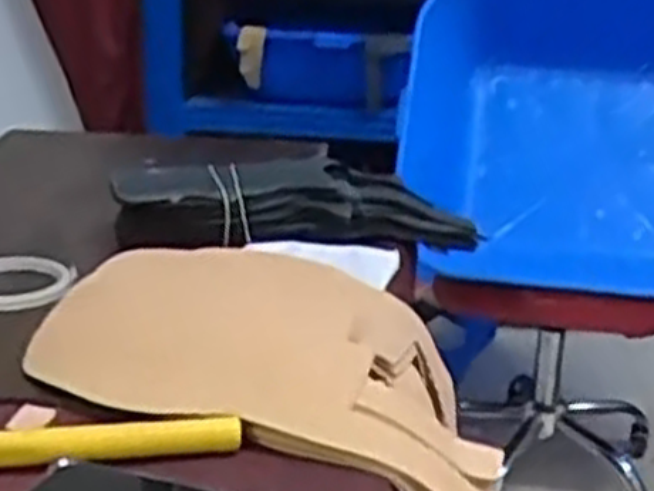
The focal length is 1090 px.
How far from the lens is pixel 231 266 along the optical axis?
82.5 centimetres

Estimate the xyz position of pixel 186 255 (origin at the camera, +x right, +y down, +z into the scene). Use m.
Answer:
(-0.102, 0.008, 0.816)

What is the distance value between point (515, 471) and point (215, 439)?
4.135 feet

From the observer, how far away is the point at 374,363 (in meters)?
0.717

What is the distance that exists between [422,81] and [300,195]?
848 millimetres

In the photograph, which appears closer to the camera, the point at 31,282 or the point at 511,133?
the point at 31,282

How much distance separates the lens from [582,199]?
1781mm

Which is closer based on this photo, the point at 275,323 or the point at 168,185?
the point at 275,323

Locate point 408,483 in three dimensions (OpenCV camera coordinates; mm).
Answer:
(47, 138, 628)

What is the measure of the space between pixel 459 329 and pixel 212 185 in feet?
4.267

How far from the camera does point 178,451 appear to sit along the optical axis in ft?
2.092

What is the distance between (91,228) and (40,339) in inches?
11.77

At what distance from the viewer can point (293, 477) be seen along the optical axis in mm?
618

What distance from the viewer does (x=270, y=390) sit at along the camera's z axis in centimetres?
67.3

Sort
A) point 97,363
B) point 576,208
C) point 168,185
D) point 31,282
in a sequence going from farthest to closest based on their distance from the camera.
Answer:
point 576,208 → point 168,185 → point 31,282 → point 97,363

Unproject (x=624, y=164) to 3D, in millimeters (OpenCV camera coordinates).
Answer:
(493, -135, 1785)

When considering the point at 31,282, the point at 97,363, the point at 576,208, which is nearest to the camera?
the point at 97,363

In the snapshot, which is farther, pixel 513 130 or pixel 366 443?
pixel 513 130

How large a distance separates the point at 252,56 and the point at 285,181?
1.420 metres

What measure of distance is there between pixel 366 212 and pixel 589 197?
0.894 m

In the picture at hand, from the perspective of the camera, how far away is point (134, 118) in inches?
115.47

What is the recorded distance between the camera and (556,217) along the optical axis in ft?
5.837

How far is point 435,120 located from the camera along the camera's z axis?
1.787 metres
